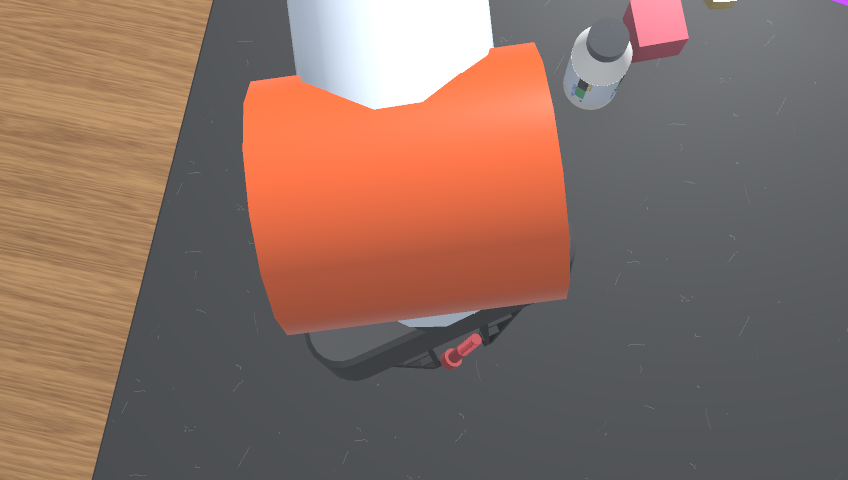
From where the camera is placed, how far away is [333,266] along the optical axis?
286mm

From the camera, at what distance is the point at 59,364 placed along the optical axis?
170.2 cm

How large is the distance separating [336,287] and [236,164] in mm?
558

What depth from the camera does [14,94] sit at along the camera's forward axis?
1.78 metres

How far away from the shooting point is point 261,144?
28.4cm

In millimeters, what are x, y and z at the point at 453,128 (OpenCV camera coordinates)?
(9, -32, 281)

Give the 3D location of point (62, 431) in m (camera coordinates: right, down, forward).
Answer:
(-0.624, 0.331, 1.685)

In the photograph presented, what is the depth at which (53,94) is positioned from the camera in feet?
5.82

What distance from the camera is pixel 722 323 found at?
31.07 inches

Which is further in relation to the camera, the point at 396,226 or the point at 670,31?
the point at 670,31

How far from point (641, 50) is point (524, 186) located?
554 mm

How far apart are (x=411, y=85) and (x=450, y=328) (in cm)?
16.5

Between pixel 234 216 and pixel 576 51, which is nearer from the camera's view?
pixel 576 51

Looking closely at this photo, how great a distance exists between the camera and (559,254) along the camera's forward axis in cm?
28.9

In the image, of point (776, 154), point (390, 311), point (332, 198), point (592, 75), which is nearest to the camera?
point (332, 198)

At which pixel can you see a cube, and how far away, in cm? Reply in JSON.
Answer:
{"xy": [655, 28], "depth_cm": 78.6}

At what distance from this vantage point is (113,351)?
5.580ft

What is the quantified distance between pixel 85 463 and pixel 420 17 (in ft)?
5.15

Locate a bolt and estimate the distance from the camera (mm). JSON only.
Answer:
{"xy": [459, 352], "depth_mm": 609}
